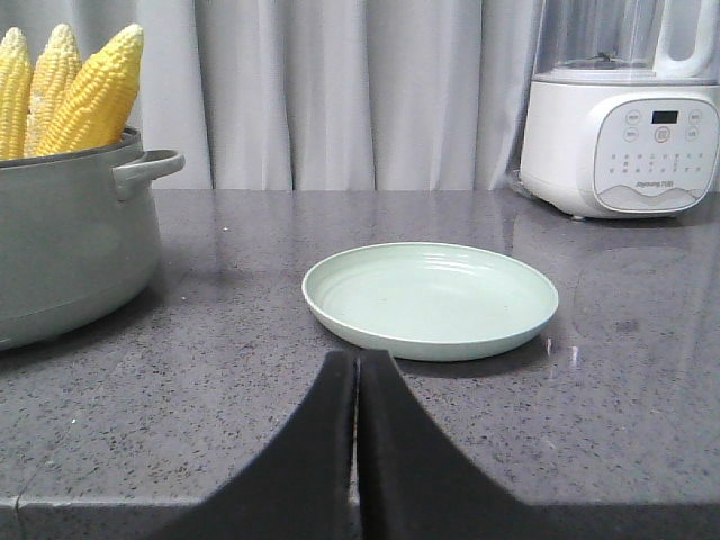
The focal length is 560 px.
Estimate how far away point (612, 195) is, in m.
0.659
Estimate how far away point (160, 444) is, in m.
0.303
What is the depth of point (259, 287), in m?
0.504
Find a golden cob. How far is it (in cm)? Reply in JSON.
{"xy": [59, 64], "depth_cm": 47.5}
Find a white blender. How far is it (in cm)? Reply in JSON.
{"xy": [623, 126], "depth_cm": 63.1}
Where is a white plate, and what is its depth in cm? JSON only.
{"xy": [419, 300], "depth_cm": 45.8}
